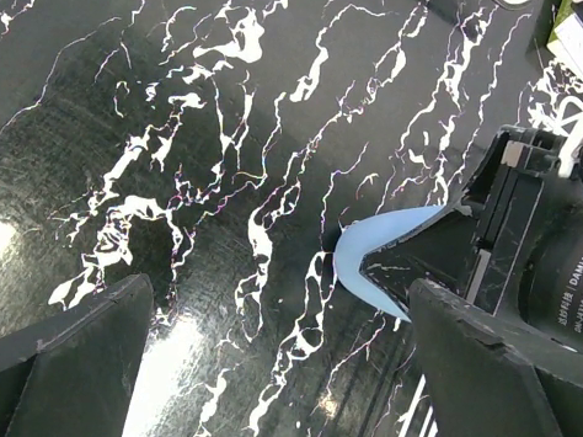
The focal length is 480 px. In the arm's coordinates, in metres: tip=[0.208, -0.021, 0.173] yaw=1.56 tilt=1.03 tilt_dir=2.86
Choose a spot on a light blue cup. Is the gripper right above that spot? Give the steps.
Light blue cup: at (351, 255)
Where the gripper would land: (176, 286)
Offset right in the image: about 0.102 m
Offset up in the image: about 0.020 m
Image right, in the arm's axes = (cos(yaw), sin(yaw)) = (cos(1.56), sin(1.56)) = (0.011, 1.000)
Image up, in the arm's axes = (-sin(yaw), cos(yaw)) = (-1.000, 0.011)
Move = offset right * image right + offset up * image up = 0.102 * (0.011, 1.000) + 0.020 * (-1.000, 0.011) = (-0.019, 0.102) m
Goal = tip + move = (0.208, -0.021) + (-0.019, 0.102) = (0.189, 0.081) m
Length of the move = sqrt((-0.019)^2 + 0.102^2) = 0.104 m
Lined up (within 0.02 m)? 0.104 >= 0.02, so no
